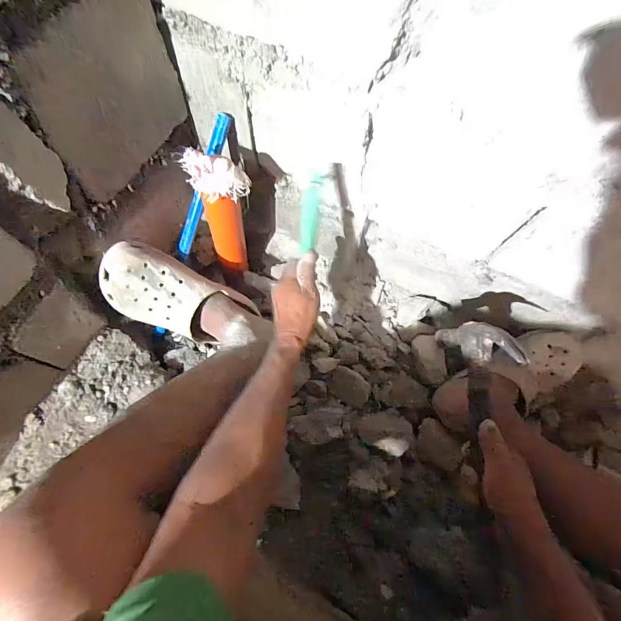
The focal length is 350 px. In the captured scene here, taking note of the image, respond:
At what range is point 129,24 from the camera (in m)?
0.40

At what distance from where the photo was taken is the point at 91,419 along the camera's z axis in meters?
0.54

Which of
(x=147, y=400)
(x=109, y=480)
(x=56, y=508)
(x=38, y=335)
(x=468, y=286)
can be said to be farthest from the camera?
(x=468, y=286)

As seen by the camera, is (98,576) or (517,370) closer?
(98,576)

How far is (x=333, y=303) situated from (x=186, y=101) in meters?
0.42

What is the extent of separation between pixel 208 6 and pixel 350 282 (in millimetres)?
465

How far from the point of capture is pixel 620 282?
0.47 metres

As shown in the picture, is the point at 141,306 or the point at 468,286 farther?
the point at 468,286

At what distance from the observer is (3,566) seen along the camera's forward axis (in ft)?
0.83

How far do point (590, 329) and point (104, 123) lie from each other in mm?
776

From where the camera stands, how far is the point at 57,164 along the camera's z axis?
38.7cm

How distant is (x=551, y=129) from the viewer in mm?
345

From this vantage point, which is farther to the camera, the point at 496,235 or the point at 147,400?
the point at 496,235

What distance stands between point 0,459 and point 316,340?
0.50m

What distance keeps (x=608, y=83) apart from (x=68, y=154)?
1.764 feet

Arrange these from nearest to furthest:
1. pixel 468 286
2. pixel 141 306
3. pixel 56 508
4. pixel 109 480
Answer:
pixel 56 508 < pixel 109 480 < pixel 141 306 < pixel 468 286

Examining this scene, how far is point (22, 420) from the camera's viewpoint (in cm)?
49.6

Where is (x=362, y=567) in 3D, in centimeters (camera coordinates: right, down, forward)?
(8.2, 40.6, 54.7)

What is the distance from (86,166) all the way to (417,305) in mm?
571

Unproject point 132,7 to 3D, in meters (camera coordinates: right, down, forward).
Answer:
(-0.199, -0.340, 0.388)

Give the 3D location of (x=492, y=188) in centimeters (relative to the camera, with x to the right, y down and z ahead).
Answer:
(23.1, -15.5, 43.8)

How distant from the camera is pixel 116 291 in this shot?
52.1 centimetres

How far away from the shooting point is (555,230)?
440 mm
